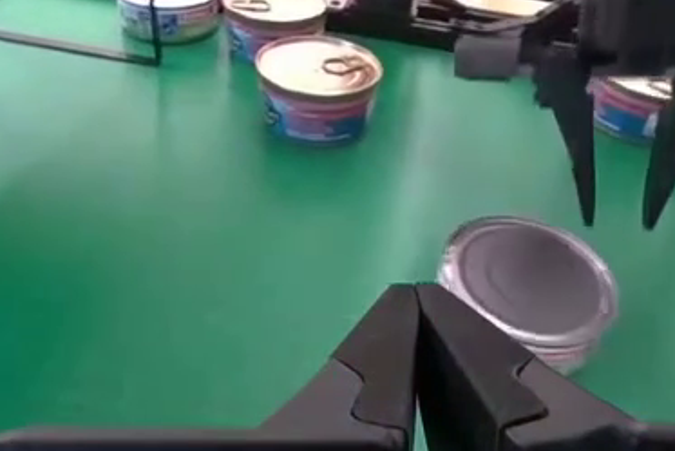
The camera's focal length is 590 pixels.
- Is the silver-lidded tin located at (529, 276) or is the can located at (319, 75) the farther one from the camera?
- The can is the more distant one.
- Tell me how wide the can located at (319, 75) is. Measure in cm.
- 7.5 cm, roughly.
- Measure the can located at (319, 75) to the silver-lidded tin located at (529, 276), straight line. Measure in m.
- 0.208 m
